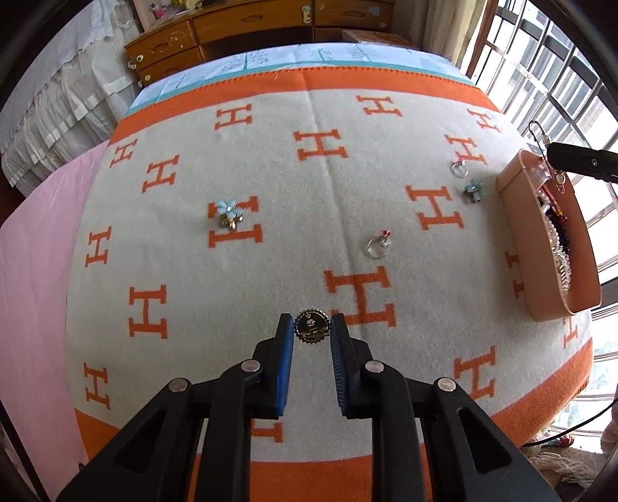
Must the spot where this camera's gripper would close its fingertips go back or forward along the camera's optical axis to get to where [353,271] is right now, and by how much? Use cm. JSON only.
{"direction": "forward", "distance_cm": 3.8}

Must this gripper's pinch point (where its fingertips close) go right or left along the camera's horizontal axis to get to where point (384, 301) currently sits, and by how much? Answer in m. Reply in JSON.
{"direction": "right", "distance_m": 0.054}

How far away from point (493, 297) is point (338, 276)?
13.8 centimetres

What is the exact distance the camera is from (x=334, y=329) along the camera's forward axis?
4.16 inches

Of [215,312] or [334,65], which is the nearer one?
[215,312]

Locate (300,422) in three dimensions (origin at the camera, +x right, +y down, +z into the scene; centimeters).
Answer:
(-0.5, 11.0, 13.6)

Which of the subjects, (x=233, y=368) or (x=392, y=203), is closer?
(x=233, y=368)

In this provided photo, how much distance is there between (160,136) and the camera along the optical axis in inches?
9.23

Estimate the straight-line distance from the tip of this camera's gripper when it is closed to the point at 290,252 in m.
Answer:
0.062

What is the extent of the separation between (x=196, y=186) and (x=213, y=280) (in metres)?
0.097

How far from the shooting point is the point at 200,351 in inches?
6.06

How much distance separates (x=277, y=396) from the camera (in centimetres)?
6.7

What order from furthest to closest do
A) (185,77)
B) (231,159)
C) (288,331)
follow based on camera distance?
1. (185,77)
2. (231,159)
3. (288,331)

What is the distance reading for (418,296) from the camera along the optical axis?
160mm

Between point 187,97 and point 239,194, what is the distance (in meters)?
0.237

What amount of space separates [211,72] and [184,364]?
0.437m

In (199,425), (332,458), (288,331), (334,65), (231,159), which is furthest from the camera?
(334,65)

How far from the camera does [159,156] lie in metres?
0.221

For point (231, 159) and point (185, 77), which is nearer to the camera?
point (231, 159)

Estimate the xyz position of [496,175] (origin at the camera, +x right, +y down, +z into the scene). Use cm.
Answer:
(21.9, -10.1, 19.7)

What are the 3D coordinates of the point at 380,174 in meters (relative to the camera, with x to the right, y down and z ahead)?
(0.065, -0.078, 0.196)

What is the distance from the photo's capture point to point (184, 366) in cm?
15.0

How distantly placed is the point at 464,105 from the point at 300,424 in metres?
0.432

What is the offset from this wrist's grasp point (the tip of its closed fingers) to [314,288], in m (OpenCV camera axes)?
(0.005, -0.016, 0.035)

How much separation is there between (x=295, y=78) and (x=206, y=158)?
6.95 inches

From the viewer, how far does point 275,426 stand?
13.5 centimetres

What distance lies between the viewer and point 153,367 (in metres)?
0.150
